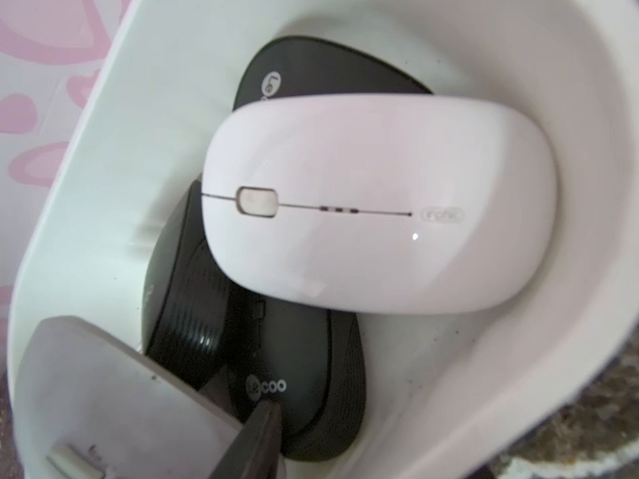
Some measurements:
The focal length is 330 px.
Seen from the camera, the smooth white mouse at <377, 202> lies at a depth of 8.5 cm.
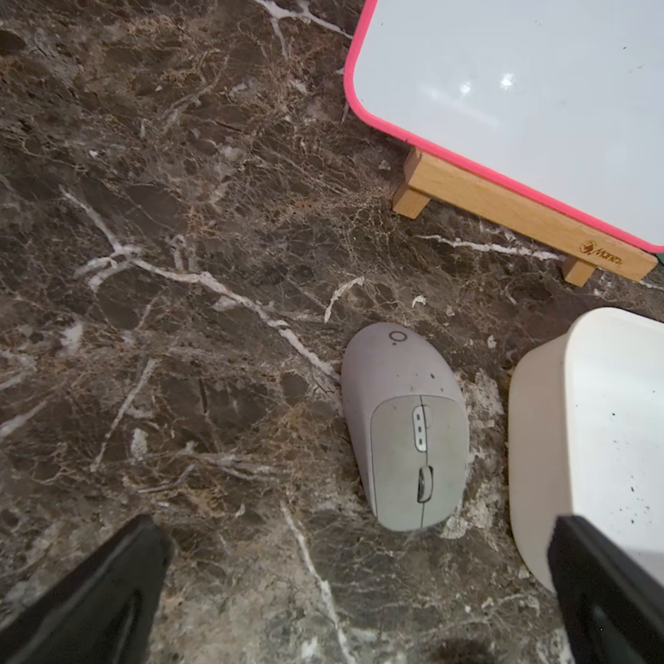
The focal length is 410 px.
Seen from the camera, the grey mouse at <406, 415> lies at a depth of 21.1 cm.
